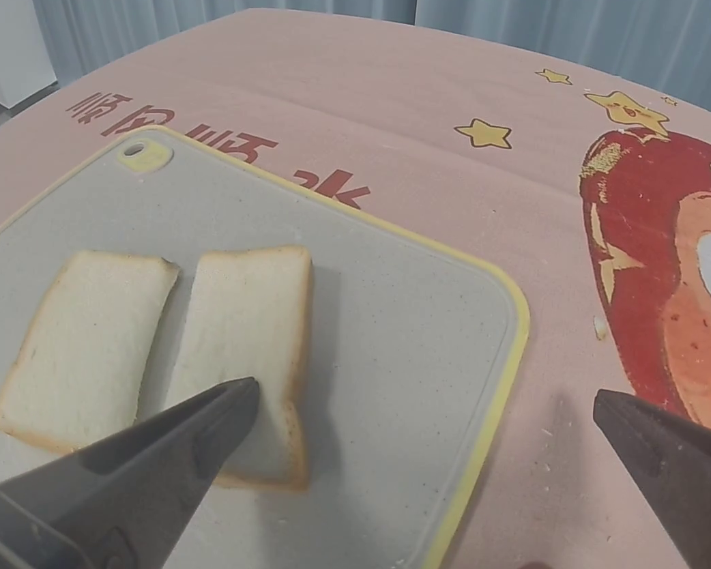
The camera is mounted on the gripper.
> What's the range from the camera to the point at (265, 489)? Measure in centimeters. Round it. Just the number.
9
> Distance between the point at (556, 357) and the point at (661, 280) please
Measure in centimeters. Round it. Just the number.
7
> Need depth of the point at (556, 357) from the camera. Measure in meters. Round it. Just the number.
0.11
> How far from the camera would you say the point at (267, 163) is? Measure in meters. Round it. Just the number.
0.19
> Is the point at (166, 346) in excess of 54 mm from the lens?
Yes.
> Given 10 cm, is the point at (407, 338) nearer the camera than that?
No.
